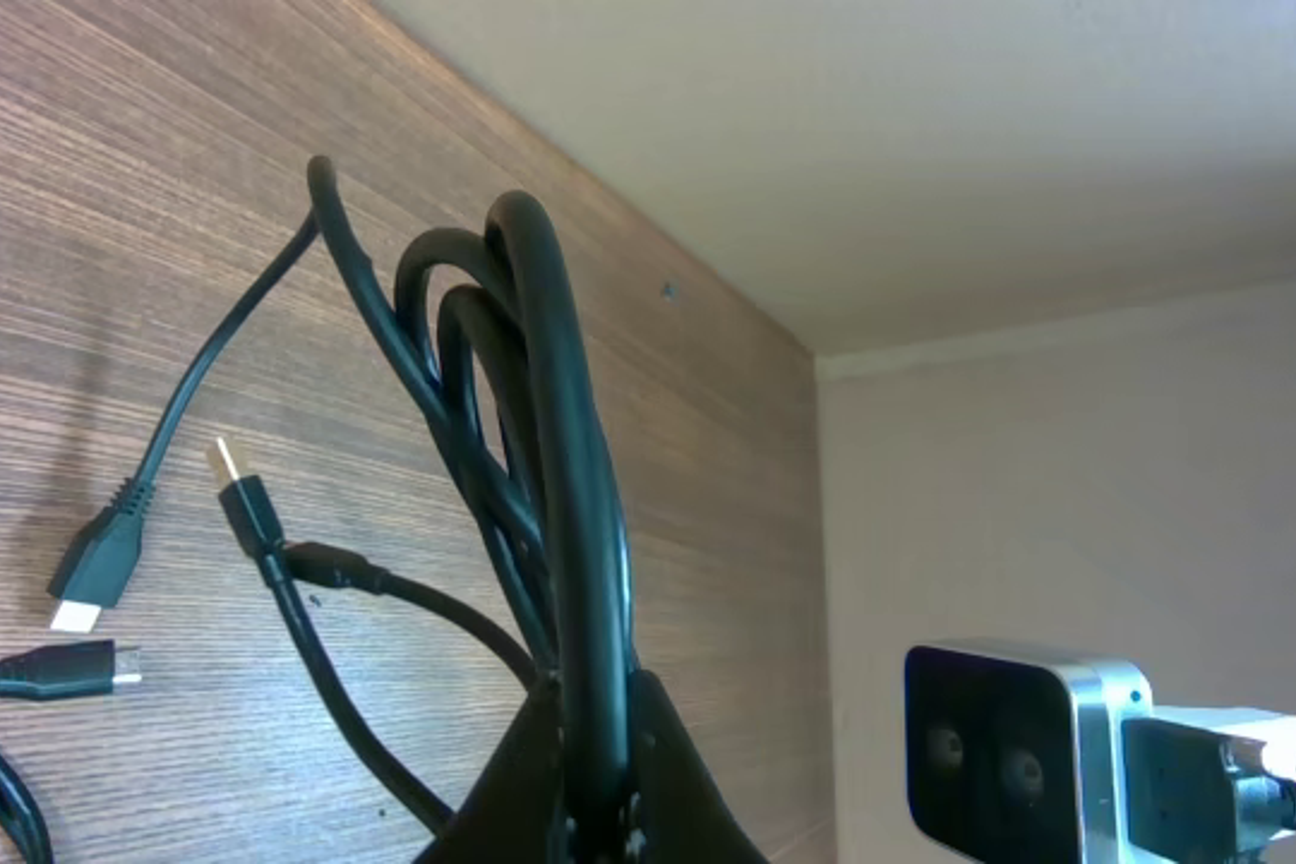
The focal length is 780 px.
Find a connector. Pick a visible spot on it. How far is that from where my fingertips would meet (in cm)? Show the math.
Where the fingertips would meet: at (596, 709), depth ≈ 9.5 cm
Connector: at (104, 550), depth ≈ 26.2 cm
Forward = object depth - fingertip depth = 26.2 - 9.5 = 16.7 cm
Right of the fingertips ≈ -16.9 cm
Down from the fingertips ≈ 0.6 cm
Distance = sqrt(forward^2 + right^2 + down^2) = sqrt(16.7^2 + (-16.9)^2 + 0.6^2) = 23.8 cm
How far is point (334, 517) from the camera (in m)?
0.343
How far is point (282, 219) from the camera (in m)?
0.338
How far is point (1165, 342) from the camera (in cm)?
72.1
